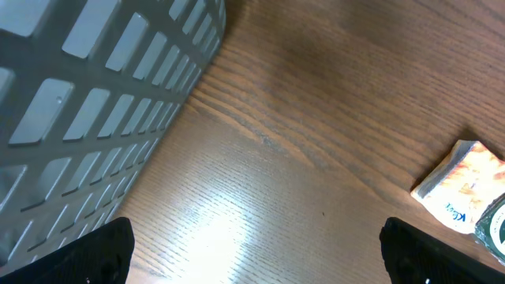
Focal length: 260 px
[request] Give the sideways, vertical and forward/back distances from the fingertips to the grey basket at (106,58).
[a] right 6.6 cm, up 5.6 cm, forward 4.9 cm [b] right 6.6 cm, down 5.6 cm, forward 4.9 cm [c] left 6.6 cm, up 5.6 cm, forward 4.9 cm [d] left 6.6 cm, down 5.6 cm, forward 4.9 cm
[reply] [c]
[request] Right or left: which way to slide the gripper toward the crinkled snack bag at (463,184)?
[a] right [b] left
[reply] [a]
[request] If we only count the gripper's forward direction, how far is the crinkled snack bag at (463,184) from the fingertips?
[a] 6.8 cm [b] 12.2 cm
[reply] [b]
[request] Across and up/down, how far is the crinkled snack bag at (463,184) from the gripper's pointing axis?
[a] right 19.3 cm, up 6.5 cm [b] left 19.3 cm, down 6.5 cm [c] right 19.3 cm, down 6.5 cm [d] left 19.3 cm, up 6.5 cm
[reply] [c]
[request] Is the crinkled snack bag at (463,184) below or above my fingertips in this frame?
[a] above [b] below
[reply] [a]
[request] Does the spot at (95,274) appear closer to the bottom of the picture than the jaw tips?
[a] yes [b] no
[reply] [a]
